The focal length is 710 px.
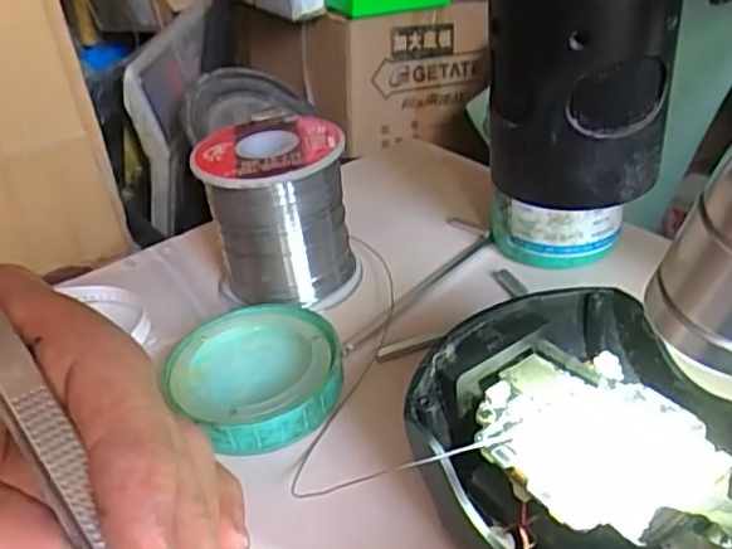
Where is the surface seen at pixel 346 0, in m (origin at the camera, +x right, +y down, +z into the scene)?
(-0.023, -0.321, 0.832)

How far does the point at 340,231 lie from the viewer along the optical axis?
307 millimetres

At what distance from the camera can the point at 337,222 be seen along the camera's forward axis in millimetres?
303

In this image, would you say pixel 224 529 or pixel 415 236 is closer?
pixel 224 529

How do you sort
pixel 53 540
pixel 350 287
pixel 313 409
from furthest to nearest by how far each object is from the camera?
pixel 350 287
pixel 313 409
pixel 53 540

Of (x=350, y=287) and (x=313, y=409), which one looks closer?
(x=313, y=409)

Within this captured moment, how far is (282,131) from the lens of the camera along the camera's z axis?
0.31m

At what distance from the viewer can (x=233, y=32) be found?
37.93 inches

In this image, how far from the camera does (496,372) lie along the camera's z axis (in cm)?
21.3

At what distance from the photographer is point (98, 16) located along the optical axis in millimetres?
1289

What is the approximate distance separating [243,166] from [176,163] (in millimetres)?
643

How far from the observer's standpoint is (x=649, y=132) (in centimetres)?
11.6

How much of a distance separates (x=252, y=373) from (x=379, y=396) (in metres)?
0.05

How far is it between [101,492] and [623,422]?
0.455 ft

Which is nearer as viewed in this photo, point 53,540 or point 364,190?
point 53,540

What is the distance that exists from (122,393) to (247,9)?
89.4cm

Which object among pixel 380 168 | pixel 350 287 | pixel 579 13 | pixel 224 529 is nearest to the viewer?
pixel 579 13

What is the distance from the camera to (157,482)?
137 millimetres

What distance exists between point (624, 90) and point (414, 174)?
0.30m

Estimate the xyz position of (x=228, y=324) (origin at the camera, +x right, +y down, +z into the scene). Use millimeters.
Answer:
(-55, 20, 285)

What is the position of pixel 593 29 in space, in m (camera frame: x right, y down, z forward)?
(0.033, -0.036, 0.104)

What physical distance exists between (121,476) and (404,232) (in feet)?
0.79

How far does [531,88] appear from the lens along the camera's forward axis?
11.4 centimetres
